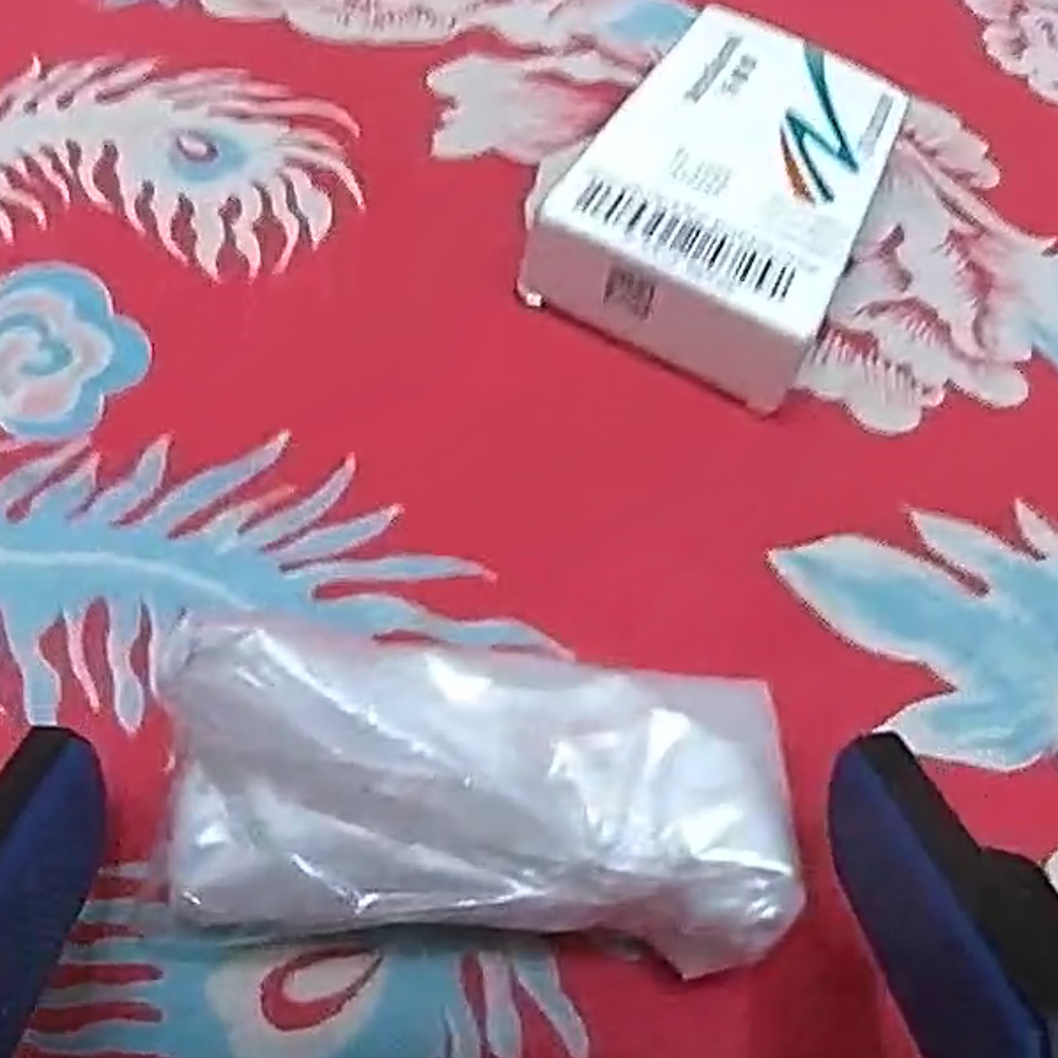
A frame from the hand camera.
The vector from the red flowered tablecloth at (418, 416) to the white medicine box at (712, 204) has a length of 6.1cm.
By my estimate, the white medicine box at (712, 204) is 17.8cm from the camera.
From the image, the width of the white medicine box at (712, 204) is estimated at 4.9cm.
The red flowered tablecloth at (418, 416) has a depth from the camera of 16.8cm.
